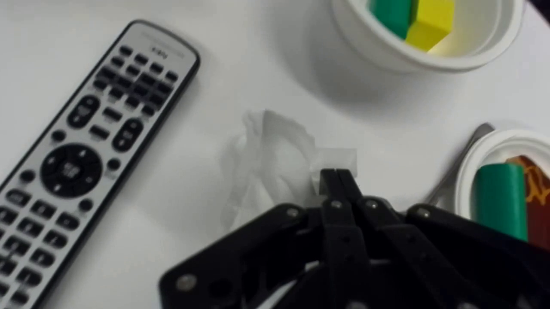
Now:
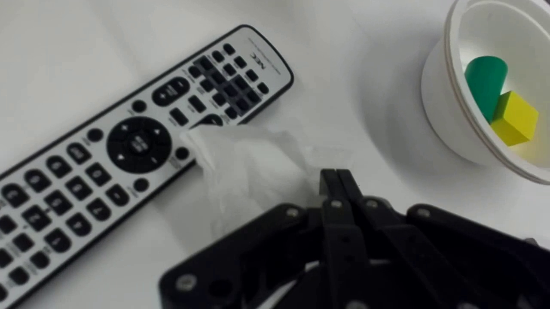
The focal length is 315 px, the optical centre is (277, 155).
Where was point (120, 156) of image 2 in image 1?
[57, 187]
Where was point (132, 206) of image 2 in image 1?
[84, 226]
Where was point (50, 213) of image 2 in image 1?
[13, 256]
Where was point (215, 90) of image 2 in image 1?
[126, 94]
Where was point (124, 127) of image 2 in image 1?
[51, 160]
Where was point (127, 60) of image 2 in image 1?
[38, 96]
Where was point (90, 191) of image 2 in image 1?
[41, 226]
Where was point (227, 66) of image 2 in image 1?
[130, 68]
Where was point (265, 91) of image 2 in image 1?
[175, 78]
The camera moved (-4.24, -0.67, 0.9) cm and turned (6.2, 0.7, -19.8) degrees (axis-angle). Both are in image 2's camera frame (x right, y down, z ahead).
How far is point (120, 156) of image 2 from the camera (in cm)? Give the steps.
Match in image 1: (57, 187)
Lens distortion: small
Without the rotation = (57, 187) rotated by (-6.2, -0.7, 19.8) degrees = (47, 143)
Shift in x = 47 − 120 = -73 px
Pixels from centre = 47 − 277 = -230 px
Depth = (focal length × move right − pixels from centre × move ahead) ÷ shift = (315 × (-4.24) − (-230) × 0.9) ÷ (-73) = (-1335.6 − (-207)) ÷ (-73) = -1128.6 ÷ (-73) = 15.5 cm
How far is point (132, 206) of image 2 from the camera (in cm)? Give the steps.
Match in image 1: (84, 226)
Lens distortion: small
Without the rotation = (84, 226) rotated by (-6.2, -0.7, 19.8) degrees = (56, 190)
Shift in x = 56 − 132 = -76 px
Pixels from centre = 56 − 277 = -221 px
Depth = (focal length × move right − pixels from centre × move ahead) ÷ shift = (315 × (-4.24) − (-221) × 0.9) ÷ (-76) = (-1335.6 − (-198.9)) ÷ (-76) = -1136.7 ÷ (-76) = 15.0 cm
